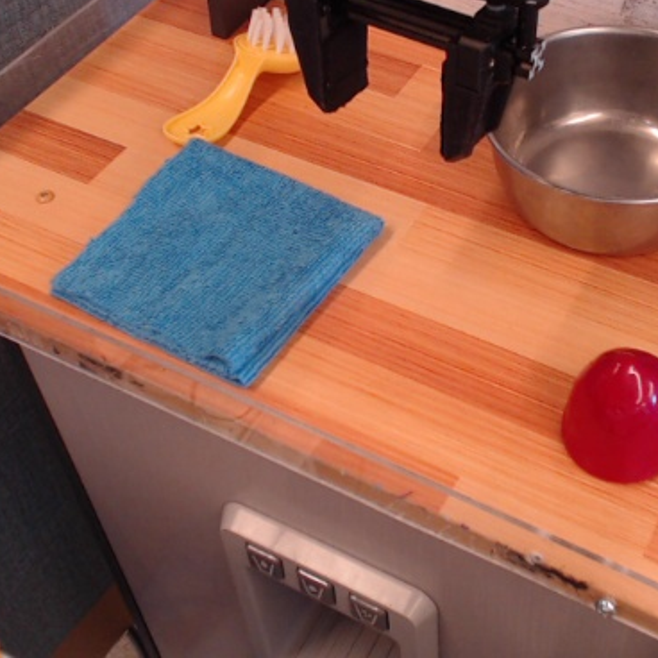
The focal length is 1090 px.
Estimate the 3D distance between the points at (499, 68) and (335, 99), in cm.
7.5
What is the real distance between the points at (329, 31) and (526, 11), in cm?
7.7
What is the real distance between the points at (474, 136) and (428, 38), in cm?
3.6
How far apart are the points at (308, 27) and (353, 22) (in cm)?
2.2
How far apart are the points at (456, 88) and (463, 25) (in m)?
0.020
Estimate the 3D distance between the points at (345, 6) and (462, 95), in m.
0.054
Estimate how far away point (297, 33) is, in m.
0.378
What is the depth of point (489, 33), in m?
0.342
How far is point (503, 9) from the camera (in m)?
0.347
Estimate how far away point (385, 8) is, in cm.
36.2
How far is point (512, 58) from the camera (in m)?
0.346
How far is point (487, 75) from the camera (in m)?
0.346
